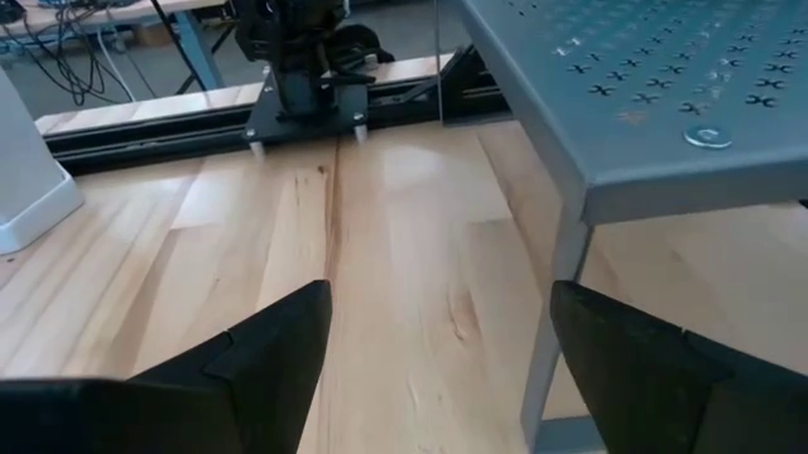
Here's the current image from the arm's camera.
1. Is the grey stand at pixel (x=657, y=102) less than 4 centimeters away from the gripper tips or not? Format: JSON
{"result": false}
